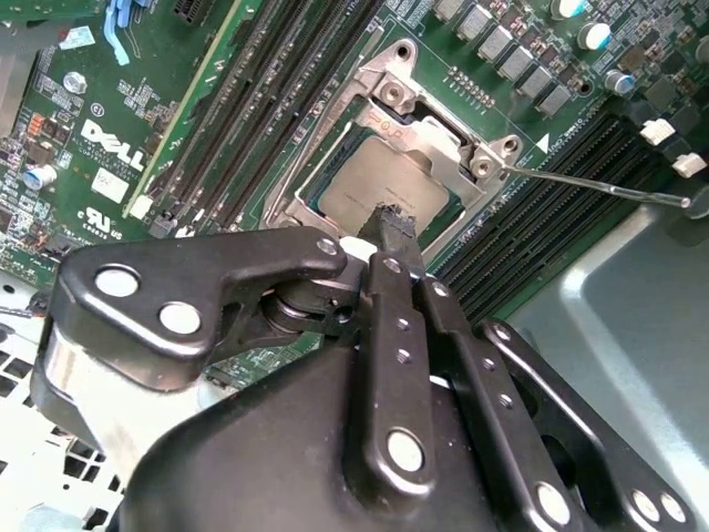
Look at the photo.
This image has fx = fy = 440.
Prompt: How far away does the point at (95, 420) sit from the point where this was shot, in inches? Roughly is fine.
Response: 3 inches

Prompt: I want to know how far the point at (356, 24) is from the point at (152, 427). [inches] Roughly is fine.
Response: 6 inches

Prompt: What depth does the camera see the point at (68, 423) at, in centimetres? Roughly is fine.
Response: 8 centimetres

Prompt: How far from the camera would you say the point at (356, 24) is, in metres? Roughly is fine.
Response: 0.15 metres

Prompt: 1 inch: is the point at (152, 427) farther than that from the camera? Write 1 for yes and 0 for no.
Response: 1

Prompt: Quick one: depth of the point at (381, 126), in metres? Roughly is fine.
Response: 0.16 metres

